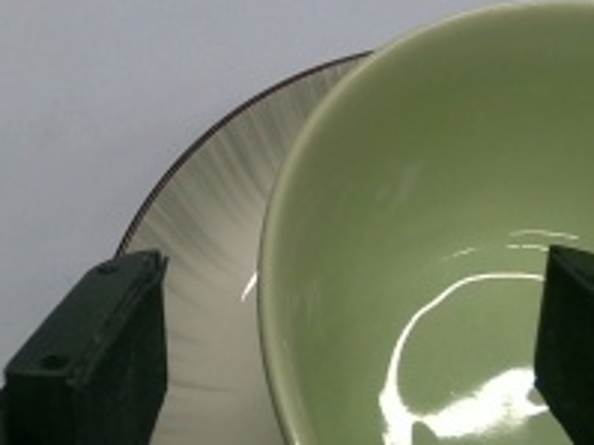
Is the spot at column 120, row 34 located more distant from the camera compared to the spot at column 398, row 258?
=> yes
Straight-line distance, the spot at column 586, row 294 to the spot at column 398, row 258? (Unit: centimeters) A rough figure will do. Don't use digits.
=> five centimetres
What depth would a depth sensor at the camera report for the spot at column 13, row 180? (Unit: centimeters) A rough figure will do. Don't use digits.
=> eighteen centimetres
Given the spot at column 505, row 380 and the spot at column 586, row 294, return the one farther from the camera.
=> the spot at column 505, row 380
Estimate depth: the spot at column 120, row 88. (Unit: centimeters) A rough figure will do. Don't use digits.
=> twenty centimetres
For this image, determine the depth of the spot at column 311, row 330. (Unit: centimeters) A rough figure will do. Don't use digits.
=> eleven centimetres
